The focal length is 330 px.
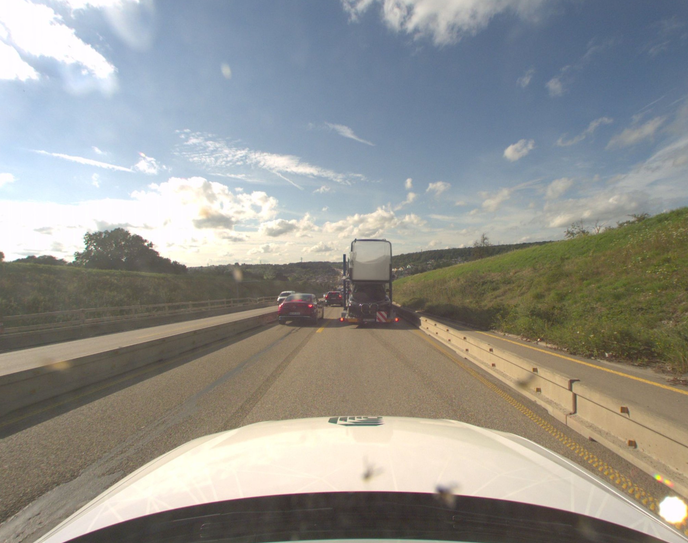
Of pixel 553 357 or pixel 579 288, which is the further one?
pixel 579 288

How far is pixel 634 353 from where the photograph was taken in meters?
6.78

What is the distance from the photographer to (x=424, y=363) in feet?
22.1

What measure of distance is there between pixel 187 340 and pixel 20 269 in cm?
6300

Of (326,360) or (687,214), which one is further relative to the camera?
(687,214)

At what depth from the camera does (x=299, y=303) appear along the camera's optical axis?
14697 millimetres

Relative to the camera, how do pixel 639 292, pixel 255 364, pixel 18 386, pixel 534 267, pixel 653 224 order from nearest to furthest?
1. pixel 18 386
2. pixel 255 364
3. pixel 639 292
4. pixel 653 224
5. pixel 534 267

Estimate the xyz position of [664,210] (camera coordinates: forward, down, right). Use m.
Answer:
(17.09, -3.14, 16.71)

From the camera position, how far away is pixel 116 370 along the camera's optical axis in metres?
6.15

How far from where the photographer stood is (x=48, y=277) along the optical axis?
5441 cm

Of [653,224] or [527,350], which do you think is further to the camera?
[653,224]

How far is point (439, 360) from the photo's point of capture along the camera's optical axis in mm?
7027

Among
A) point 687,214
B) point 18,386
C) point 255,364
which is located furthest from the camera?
point 687,214

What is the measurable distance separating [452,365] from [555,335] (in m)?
3.94

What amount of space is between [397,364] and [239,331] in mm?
7494

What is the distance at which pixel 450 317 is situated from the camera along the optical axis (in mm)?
16904

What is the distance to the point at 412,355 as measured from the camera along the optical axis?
7730 mm

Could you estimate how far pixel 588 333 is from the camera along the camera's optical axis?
24.0 ft

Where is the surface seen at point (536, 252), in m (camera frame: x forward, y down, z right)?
(32.55, -1.86, 19.16)

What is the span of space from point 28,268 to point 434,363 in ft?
230

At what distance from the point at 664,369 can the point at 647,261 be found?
953 centimetres

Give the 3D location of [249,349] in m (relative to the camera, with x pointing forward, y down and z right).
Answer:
(8.84, 2.08, -2.53)

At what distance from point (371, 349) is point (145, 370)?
5.10 m
